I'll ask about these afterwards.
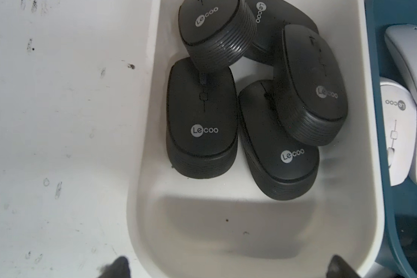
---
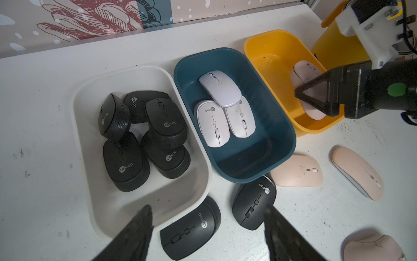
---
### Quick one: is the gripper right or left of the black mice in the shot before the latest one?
Left.

